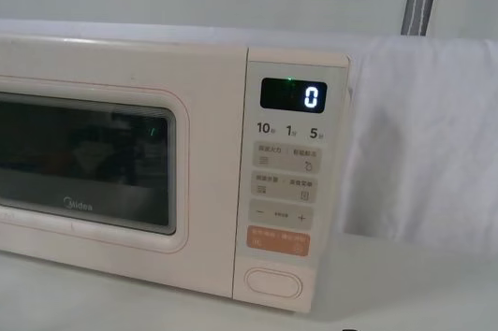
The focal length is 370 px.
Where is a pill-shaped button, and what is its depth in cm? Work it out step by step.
Location: (274, 284)
Edge pixels: (246, 278), (301, 287)
Size in pixels = sqrt((301 - 246)**2 + (287 - 278)**2) = 56 px
Physical size ~ 5.5 cm
Depth = focal length * physical size / size in pixels = 370 * 5.5 / 56 = 36.3 cm
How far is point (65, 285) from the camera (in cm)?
40.3
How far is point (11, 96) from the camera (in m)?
0.357
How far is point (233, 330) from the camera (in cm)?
36.0
